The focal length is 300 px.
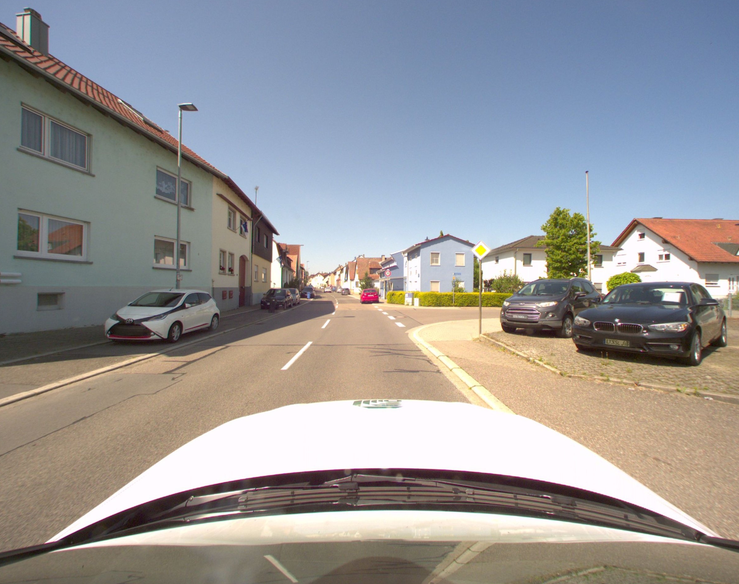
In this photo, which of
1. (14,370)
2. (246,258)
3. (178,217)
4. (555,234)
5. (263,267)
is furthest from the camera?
(263,267)

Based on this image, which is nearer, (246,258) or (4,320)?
(4,320)

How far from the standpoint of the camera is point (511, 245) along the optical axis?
109ft

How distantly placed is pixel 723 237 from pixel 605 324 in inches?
1755

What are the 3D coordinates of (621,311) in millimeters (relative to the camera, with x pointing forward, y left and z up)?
(5524, -4670, -353)

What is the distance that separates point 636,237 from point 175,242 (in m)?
48.0

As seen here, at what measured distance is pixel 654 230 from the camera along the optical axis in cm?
3357

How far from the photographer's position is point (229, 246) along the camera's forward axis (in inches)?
725

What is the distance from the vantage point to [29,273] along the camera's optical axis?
8.50 meters

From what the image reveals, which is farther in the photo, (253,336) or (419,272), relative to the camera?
(419,272)

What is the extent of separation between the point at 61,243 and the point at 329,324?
9.19m

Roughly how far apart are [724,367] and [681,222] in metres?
44.8

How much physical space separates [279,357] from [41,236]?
27.7ft

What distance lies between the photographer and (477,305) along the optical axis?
24.2 meters

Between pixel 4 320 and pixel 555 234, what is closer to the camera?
pixel 4 320

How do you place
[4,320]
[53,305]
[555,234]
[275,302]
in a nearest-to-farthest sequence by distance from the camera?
[4,320]
[53,305]
[555,234]
[275,302]

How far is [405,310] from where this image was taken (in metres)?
21.2

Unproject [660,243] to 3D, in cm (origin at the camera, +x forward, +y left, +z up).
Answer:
(3354, -3308, 543)

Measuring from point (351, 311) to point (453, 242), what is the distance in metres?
14.6

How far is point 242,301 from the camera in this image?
2258cm

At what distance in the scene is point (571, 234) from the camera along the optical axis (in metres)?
15.7

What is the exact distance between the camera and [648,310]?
536 centimetres

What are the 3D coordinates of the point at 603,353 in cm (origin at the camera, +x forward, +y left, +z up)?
(590, -462, -121)
